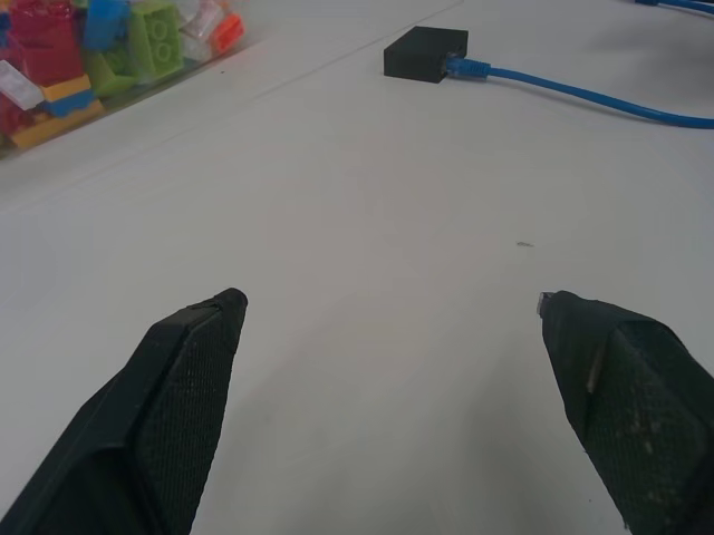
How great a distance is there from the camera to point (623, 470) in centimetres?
7.0

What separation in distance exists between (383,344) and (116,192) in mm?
192

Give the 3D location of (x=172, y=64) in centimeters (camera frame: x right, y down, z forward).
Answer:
(-14.7, -16.4, 34.6)

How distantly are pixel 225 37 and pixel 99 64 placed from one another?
0.362 feet

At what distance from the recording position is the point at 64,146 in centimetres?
29.7

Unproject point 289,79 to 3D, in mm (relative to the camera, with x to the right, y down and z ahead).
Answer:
(-52, -145, 334)

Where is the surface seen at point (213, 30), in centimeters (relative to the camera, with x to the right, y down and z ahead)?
(-12.1, -20.2, 36.6)

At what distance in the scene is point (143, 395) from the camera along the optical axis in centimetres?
6.1

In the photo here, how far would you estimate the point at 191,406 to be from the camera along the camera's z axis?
0.234 ft

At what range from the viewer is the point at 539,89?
27.7 cm

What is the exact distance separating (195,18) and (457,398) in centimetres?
36.6

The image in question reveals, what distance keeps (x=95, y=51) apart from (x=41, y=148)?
77 millimetres

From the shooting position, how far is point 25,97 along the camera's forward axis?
28.1cm

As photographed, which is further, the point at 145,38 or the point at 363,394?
the point at 145,38

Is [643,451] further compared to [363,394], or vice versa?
[363,394]

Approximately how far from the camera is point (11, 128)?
287 mm

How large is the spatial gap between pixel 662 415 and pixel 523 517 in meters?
0.047

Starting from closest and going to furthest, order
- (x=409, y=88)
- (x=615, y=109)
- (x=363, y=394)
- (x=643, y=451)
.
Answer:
(x=643, y=451) → (x=363, y=394) → (x=615, y=109) → (x=409, y=88)

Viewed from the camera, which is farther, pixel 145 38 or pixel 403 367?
pixel 145 38

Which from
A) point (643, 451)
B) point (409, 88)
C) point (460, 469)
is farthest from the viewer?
point (409, 88)

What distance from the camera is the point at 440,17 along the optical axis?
39.5 cm

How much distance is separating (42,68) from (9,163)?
0.218ft

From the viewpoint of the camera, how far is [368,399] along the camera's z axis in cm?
13.4
